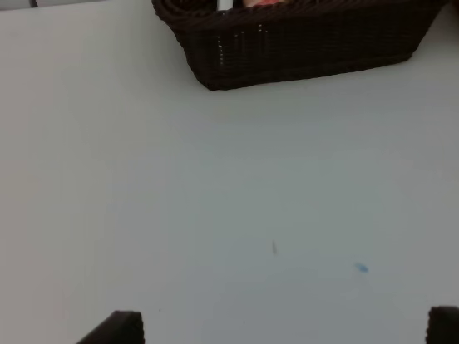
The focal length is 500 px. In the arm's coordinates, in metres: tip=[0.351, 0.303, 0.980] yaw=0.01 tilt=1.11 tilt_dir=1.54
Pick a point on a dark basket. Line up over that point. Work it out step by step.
Dark basket: at (298, 46)
Where the gripper would land: below the picture
Offset right in the picture ~ 0.040 m
Offset up in the picture ~ 0.382 m
Picture right, in the arm's axes = (cos(yaw), sin(yaw)) = (cos(0.01), sin(0.01)) = (1.000, 0.010)
Picture up, in the arm's axes = (-sin(yaw), cos(yaw)) = (-0.010, 1.000)
Move = offset right * picture right + offset up * picture up = 0.040 * (1.000, 0.010) + 0.382 * (-0.010, 1.000) = (0.036, 0.382) m
New position = tip + move = (0.351, 0.303) + (0.036, 0.382) = (0.387, 0.685) m
Distance to move = sqrt(0.036**2 + 0.382**2) = 0.384 m
Lined up to begin with (within 0.02 m)? 0.384 >= 0.02, so no
